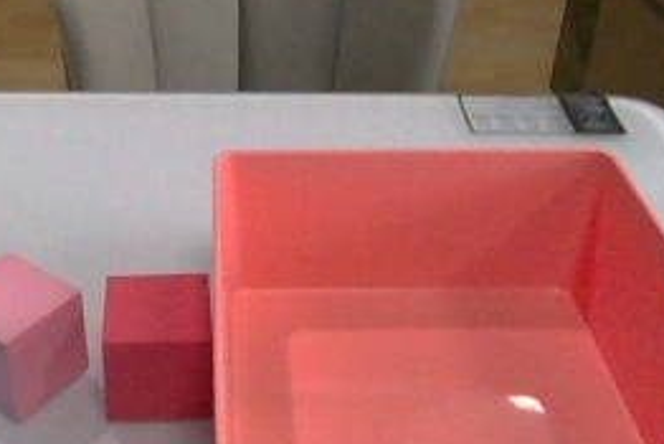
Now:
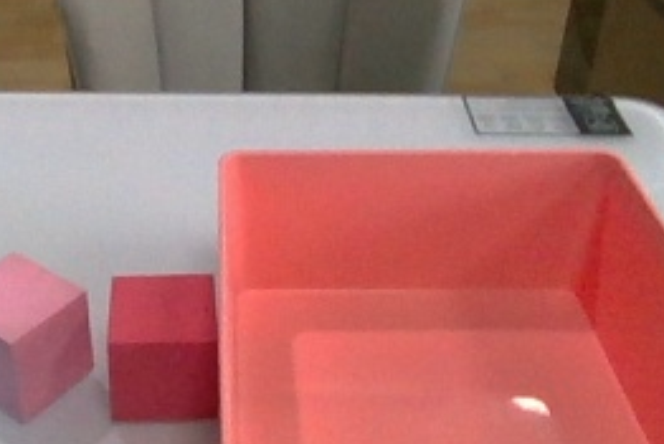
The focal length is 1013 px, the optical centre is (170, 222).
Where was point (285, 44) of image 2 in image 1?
[280, 44]
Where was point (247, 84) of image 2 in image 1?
[243, 84]
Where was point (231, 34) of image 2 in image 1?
[227, 34]
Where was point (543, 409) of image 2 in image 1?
[538, 407]
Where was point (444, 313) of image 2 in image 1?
[439, 312]
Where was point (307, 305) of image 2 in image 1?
[302, 304]
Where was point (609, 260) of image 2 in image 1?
[603, 258]
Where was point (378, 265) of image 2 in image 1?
[373, 264]
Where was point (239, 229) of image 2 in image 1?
[234, 228]
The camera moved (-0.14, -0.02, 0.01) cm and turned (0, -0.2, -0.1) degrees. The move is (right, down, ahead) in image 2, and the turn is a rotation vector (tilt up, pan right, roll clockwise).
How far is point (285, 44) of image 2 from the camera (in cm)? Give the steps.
In image 1: (280, 44)
Lens distortion: small
Corrected for the turn = (280, 44) rotated by (0, 0.2, 0.1) degrees = (284, 44)
Parallax in x = 284 − 285 = -1 px, too small to triangulate
Depth ≈ 121.7 cm
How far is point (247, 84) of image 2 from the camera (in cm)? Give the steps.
In image 1: (243, 84)
Lens distortion: small
Corrected for the turn = (243, 84) rotated by (0, 0.2, 0.1) degrees = (247, 84)
Parallax in x = 247 − 247 = 0 px, too small to triangulate
Depth ≈ 124.6 cm
